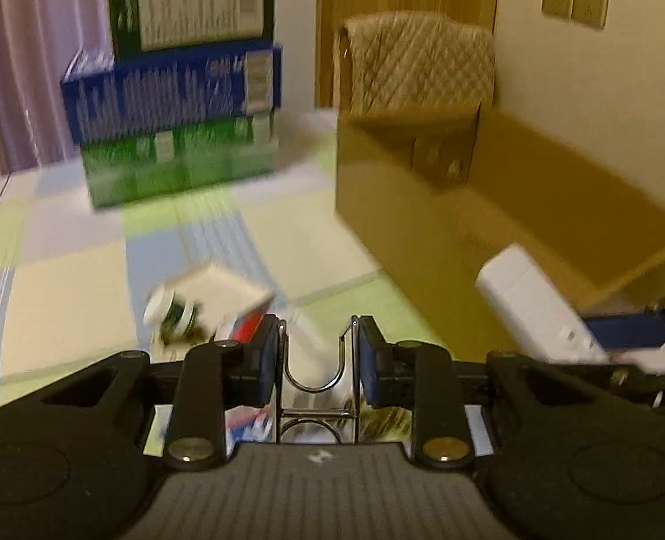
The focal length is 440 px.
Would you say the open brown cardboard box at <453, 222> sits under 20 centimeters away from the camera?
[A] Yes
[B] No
[B]
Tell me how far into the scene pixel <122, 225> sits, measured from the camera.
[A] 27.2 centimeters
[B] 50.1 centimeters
[B]
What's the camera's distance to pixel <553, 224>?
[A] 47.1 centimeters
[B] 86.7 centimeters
[A]
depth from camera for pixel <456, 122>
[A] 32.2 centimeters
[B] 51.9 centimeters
[B]
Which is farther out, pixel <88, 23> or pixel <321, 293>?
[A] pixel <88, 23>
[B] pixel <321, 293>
[A]
